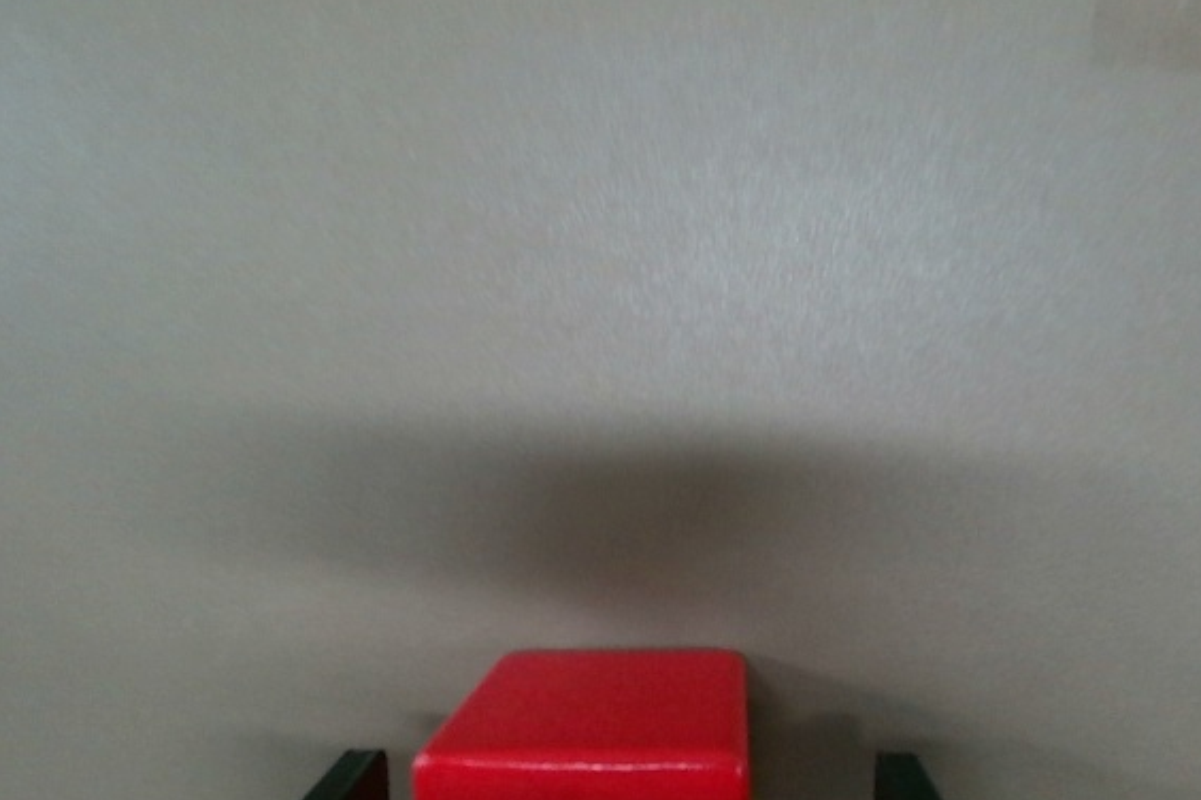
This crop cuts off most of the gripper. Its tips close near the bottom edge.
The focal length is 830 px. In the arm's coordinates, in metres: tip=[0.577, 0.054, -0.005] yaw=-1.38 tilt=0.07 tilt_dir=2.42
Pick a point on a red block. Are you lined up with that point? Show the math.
Red block: at (582, 792)
Where the gripper would land: (634, 772)
Offset right in the image ≈ -0.002 m
Offset up in the image ≈ 0.019 m, after correcting for the viewing angle (in raw pixels, the point is below the landing spot)
Image right, in the arm's axes = (cos(yaw), sin(yaw)) = (cos(-1.38), sin(-1.38)) = (0.190, -0.982)
Image up, in the arm's axes = (-sin(yaw), cos(yaw)) = (0.982, 0.190)
Move = offset right × image right + offset up × image up = -0.002 × (0.190, -0.982) + 0.019 × (0.982, 0.190) = (0.018, 0.006) m
Goal = tip + move = (0.577, 0.054) + (0.018, 0.006) = (0.595, 0.060) m
Length of the move = √(0.018² + 0.006²) = 0.019 m
Lined up (within 0.02 m)? 0.019 < 0.02, so yes
